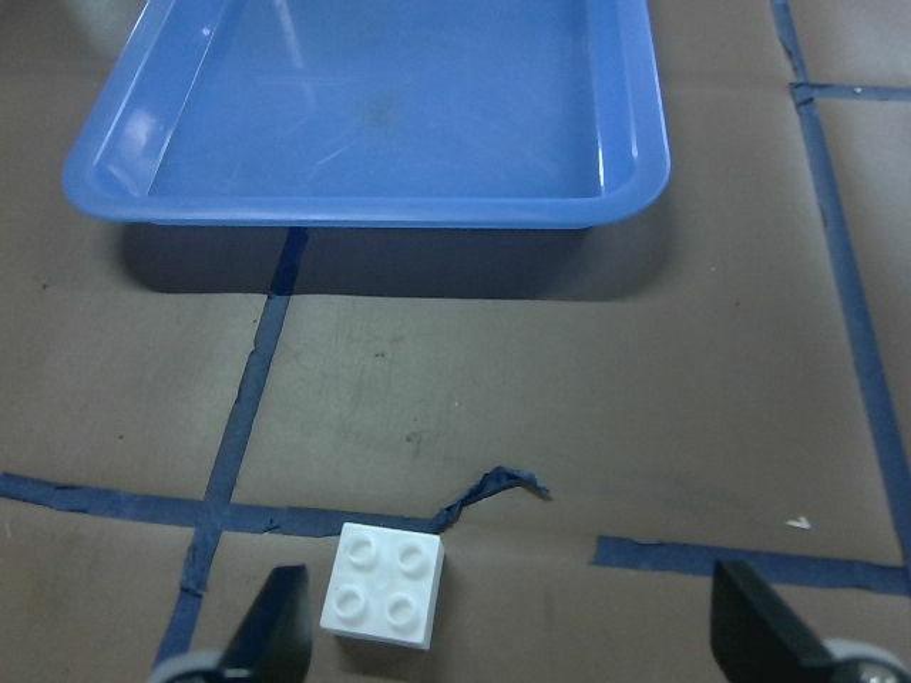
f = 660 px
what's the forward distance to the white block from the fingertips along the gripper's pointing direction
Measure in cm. 4.0 cm along the approach axis.
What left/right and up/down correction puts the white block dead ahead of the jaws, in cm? Shift 3.4 cm left and 2.1 cm down.
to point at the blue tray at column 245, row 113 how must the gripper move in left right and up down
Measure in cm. 12.5 cm left and 15.6 cm up to line up with the blue tray.
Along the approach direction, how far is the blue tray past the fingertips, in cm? 20.6 cm from the fingertips.
